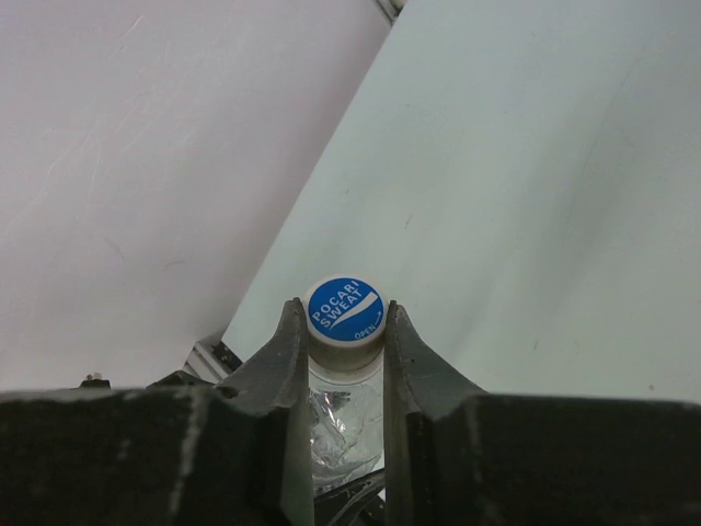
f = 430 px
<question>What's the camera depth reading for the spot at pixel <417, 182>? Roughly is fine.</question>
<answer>around 617 mm</answer>
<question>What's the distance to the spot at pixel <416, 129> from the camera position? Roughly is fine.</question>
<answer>around 654 mm</answer>
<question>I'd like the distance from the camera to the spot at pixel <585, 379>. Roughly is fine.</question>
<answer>around 411 mm</answer>
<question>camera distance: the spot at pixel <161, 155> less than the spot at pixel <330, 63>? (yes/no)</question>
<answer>yes</answer>
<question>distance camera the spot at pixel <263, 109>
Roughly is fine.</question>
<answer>around 724 mm</answer>
